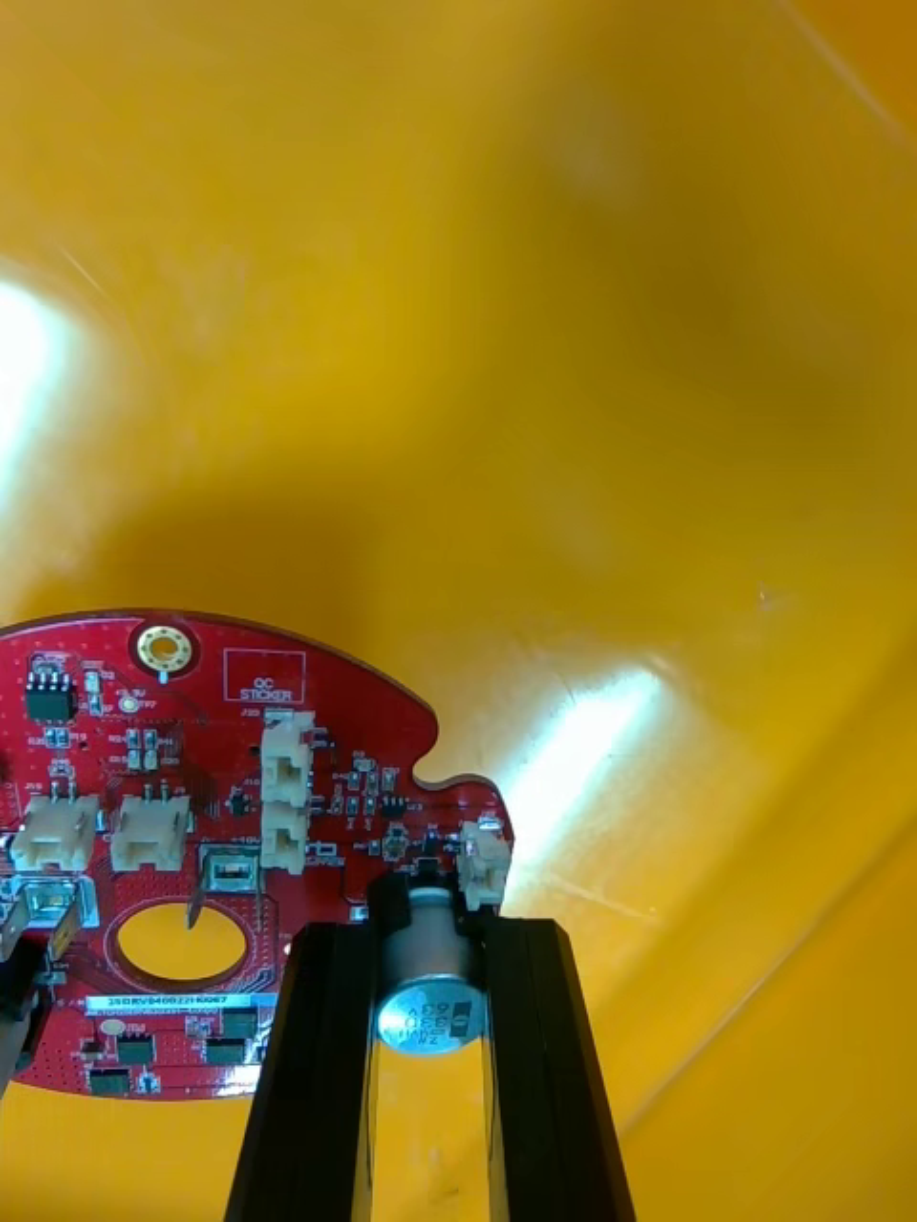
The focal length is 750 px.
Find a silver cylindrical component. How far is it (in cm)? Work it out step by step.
Location: (430, 986)
Edges: (381, 970), (480, 970)
Size in pixels = 480 - 381 = 99 px
Physical size ≈ 1.3 cm
Distance = focal length × physical size / size in pixels = 750 × 1.3 / 99 = 9.8 cm
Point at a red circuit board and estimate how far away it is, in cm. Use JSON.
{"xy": [209, 728], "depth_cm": 10.1}
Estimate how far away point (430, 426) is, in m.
0.122
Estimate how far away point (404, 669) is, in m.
0.138
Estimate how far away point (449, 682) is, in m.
0.141
